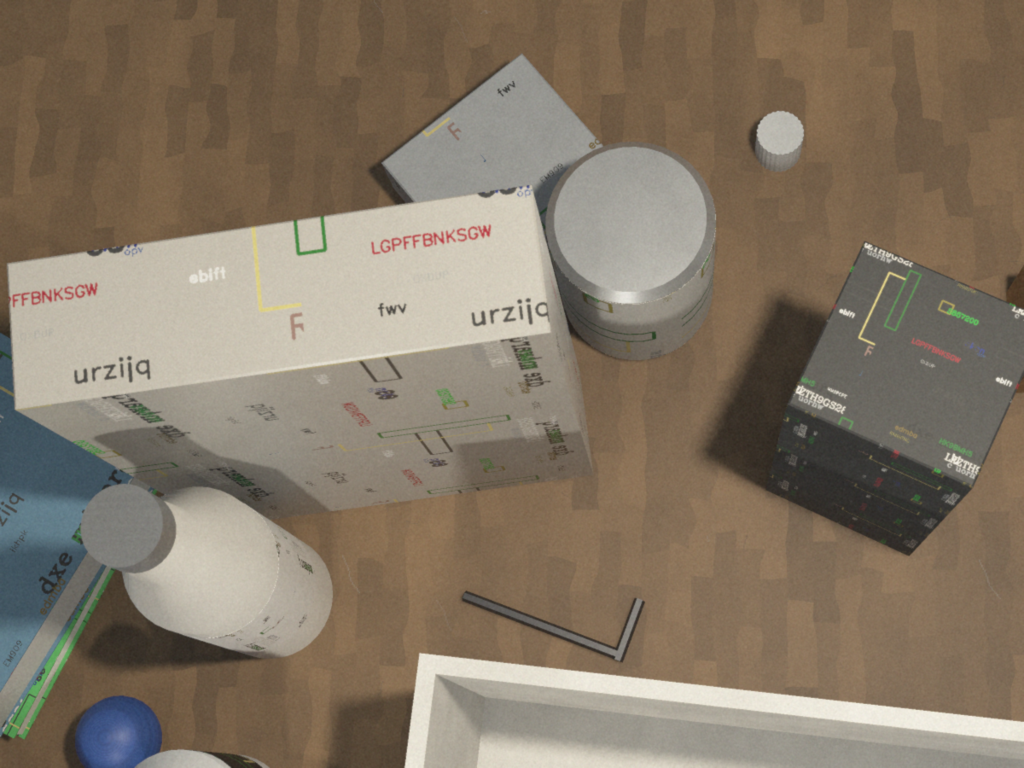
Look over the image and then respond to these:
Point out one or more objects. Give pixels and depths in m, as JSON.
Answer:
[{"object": "box", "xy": [898, 400], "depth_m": 0.644}]

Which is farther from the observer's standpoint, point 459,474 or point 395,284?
point 459,474

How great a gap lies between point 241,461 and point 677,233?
0.686 ft

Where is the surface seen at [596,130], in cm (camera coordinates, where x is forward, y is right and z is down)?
(88.3, 4.3, -12.8)

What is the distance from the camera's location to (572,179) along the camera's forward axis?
2.502 feet

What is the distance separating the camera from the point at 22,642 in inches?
31.65

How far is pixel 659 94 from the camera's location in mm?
885

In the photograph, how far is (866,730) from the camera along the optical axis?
69.0cm

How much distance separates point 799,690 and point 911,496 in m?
0.15

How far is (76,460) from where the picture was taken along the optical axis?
2.694ft

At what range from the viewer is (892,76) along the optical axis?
34.43 inches

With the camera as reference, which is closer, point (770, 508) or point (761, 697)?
point (761, 697)

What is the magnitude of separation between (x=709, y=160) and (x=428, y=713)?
346 mm

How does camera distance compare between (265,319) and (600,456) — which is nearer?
(265,319)

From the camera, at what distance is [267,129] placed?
0.90 meters

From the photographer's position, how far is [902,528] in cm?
76.6

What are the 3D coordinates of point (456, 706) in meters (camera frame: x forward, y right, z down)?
(0.728, -0.023, 0.134)

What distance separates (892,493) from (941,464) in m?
0.07
